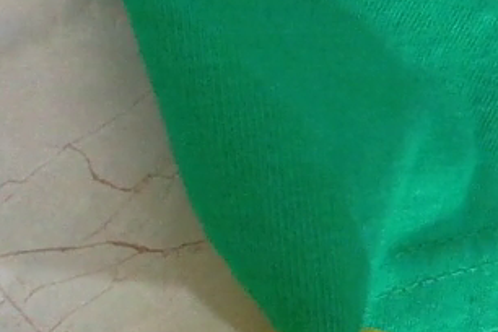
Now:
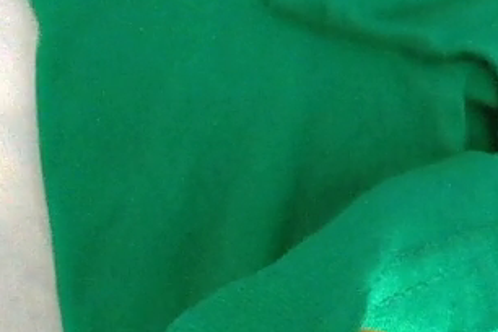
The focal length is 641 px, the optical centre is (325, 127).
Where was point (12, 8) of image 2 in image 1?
out of view
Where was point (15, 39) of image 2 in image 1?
out of view
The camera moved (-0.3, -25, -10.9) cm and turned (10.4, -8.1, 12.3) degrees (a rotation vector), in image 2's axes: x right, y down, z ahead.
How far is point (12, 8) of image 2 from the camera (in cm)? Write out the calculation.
In image 1: out of view, so can't triangulate
Estimated depth ≈ 16.2 cm
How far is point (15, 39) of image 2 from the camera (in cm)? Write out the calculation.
In image 1: out of view, so can't triangulate
Estimated depth ≈ 16.2 cm
